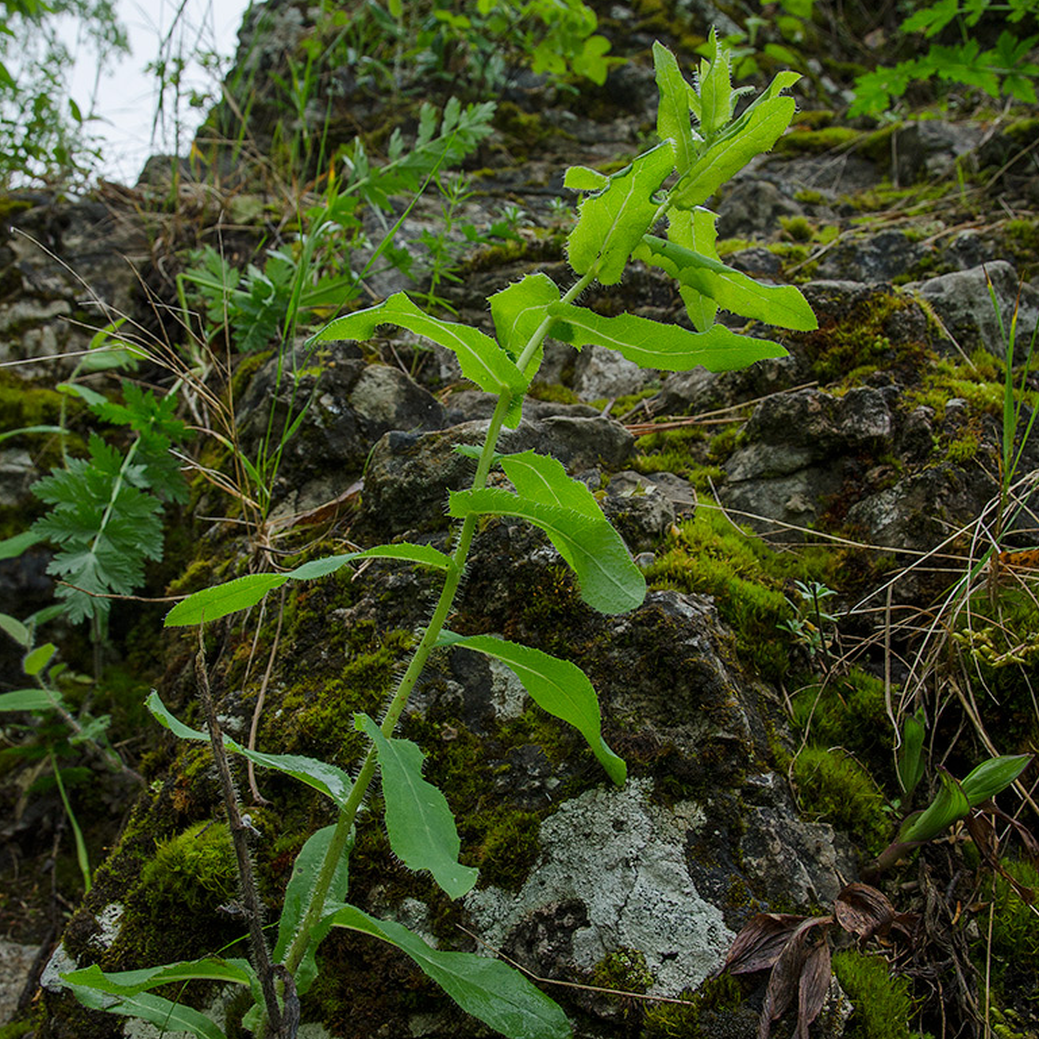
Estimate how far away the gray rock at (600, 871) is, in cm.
39.0
